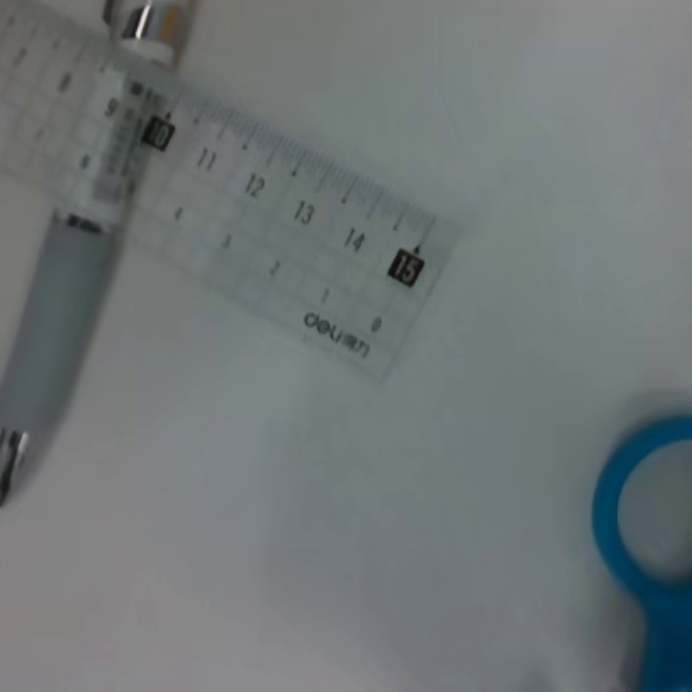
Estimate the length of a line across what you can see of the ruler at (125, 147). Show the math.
Physical size ~ 3.1 cm
Opposite edges: (86, 221), (168, 70)
Size in pixels = sqrt((168 - 86)**2 + (221 - 70)**2) = 172 px
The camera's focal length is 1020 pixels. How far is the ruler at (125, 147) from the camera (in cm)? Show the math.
Distance = focal length * physical size / size in pixels = 1020 * 3.1 / 172 = 18.4 cm
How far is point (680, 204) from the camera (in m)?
0.180
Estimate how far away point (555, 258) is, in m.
0.182
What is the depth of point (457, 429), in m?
0.185
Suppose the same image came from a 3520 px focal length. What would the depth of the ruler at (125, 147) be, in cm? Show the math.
Distance = focal length * physical size / size in pixels = 3520 * 3.1 / 172 = 63.4 cm
